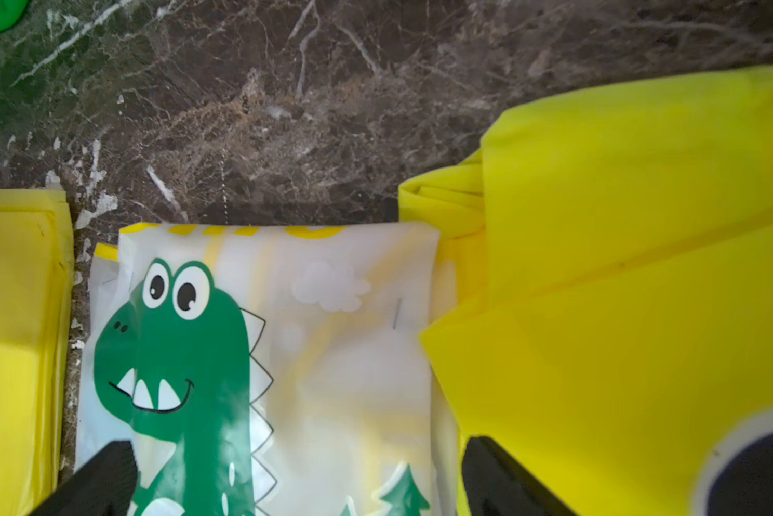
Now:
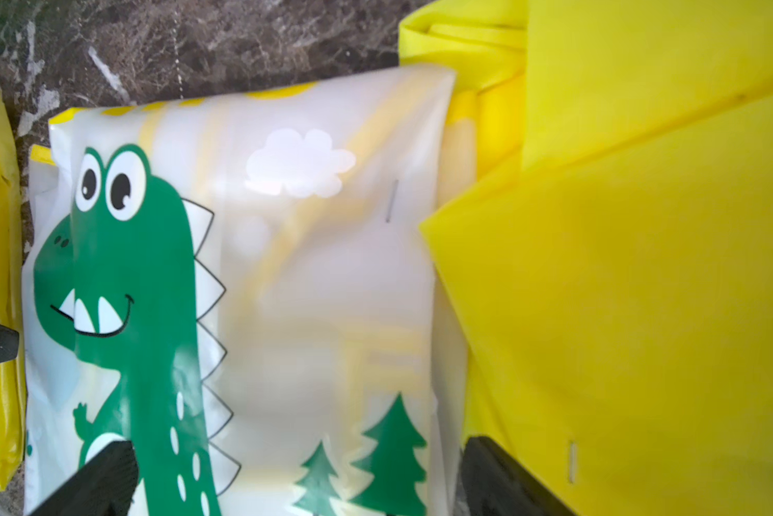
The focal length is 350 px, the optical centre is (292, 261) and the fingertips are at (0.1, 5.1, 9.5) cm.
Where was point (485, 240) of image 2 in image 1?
[466, 347]
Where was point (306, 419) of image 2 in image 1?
[335, 486]
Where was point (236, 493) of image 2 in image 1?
out of view
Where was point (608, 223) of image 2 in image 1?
[551, 341]
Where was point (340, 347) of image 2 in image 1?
[361, 429]
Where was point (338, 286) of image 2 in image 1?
[359, 379]
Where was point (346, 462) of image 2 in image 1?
out of view
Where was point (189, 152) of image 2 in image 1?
[245, 272]
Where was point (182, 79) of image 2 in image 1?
[226, 199]
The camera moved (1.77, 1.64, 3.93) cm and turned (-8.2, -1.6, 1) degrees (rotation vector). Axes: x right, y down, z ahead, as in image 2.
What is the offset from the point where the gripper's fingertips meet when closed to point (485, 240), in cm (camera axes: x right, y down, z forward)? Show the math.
In image 1: (466, 347)
Lens distortion: small, but non-square pixels can throw off triangulation
Depth ≈ 9.9 cm
Right of the camera = (x − centre x) × depth ÷ focal length = (485 − 292) × 9.9 ÷ 350 = 5.5 cm
Down from the camera = (y − centre y) × depth ÷ focal length = (240 − 261) × 9.9 ÷ 350 = -0.6 cm
Offset = (right, down, depth) − fingertips = (5.5, -0.6, 9.9) − (0.1, 5.1, 9.5) = (5.4, -5.7, 0.4) cm
Between the fingers? no
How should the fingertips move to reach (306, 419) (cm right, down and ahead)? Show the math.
In image 1: (335, 486)
Lens distortion: small
With the camera's turn undone = (335, 486) rotated by (8.2, 1.6, -1) degrees = (345, 421)
Disparity in x = 345 − 306 = 39 px
Pixels from centre = 345 − 292 = 53 px
Depth = (focal length × move right − pixels from centre × move ahead) ÷ disparity = (350 × 1.77 − 53 × 3.93) ÷ 39 = (619.5 − 208.29) ÷ 39 = 411.21 ÷ 39 = 10.5 cm
Right of the camera ≈ 0.4 cm
Down from the camera ≈ 4.5 cm
Offset = (right, down, depth) − fingertips = (0.4, 4.5, 10.5) − (0.1, 5.1, 9.5) = (0.3, -0.6, 1.0) cm
Between the fingers? maybe
